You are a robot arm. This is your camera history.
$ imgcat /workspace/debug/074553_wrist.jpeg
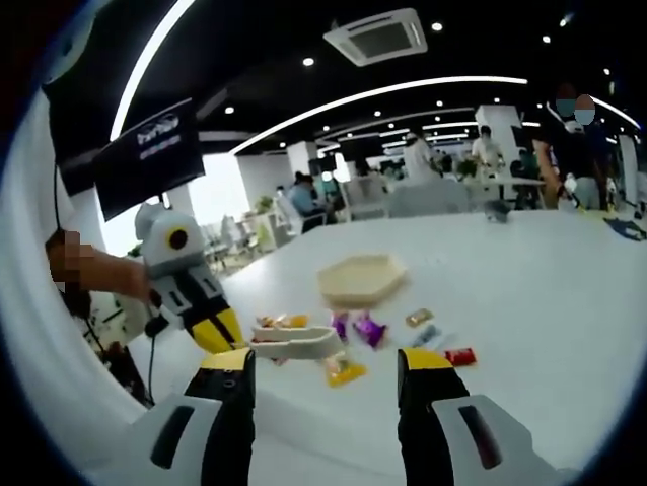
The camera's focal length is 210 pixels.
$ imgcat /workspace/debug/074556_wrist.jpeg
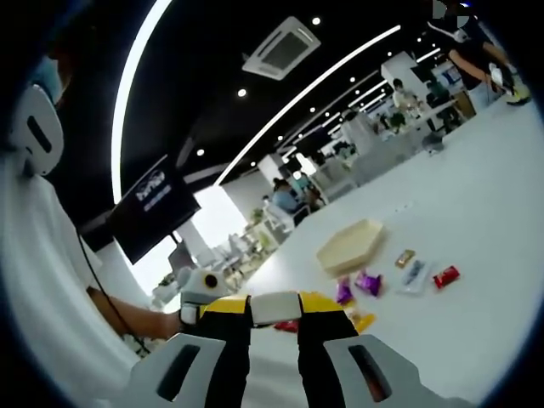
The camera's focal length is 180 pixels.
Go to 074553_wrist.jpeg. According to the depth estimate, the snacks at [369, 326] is 12.2 inches from the camera.
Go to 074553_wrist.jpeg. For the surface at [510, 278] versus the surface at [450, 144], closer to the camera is the surface at [510, 278].
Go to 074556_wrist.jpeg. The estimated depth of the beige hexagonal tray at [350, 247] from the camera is 18.7 inches.
